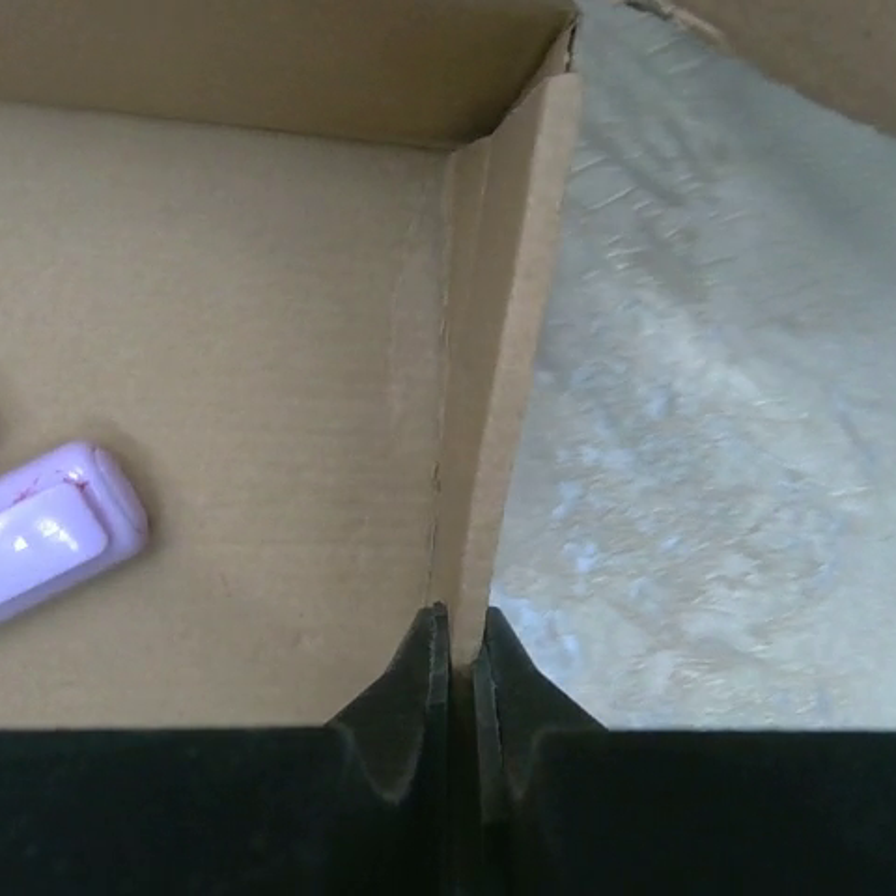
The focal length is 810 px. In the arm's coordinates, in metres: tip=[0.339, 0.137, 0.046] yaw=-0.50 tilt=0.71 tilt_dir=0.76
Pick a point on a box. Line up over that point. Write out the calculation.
Box: at (198, 206)
Where the gripper would land: (437, 568)
Offset right in the image ≈ -0.044 m
Offset up in the image ≈ 0.073 m
Image right, in the arm's axes = (cos(yaw), sin(yaw)) = (cos(-0.50), sin(-0.50)) = (0.878, -0.479)
Image up, in the arm's axes = (-sin(yaw), cos(yaw)) = (0.479, 0.878)
Move = offset right × image right + offset up × image up = -0.044 × (0.878, -0.479) + 0.073 × (0.479, 0.878) = (-0.004, 0.085) m
New position = tip + move = (0.339, 0.137) + (-0.004, 0.085) = (0.335, 0.222) m
Length of the move = √((-0.004)² + 0.085²) = 0.085 m
Lined up already (within 0.02 m)? 0.085 ≥ 0.02, so no
